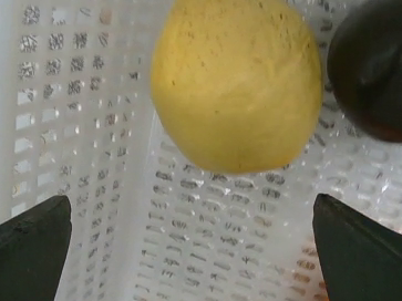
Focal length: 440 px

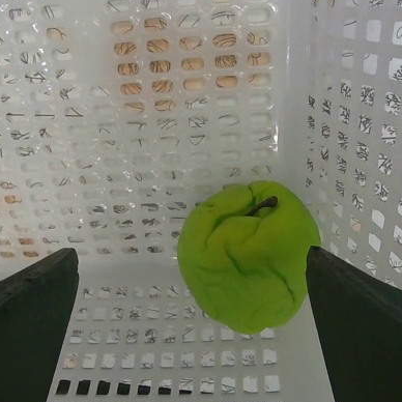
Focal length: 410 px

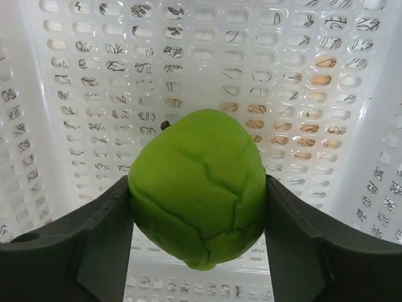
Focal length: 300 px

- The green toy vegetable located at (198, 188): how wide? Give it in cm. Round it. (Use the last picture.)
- 6cm
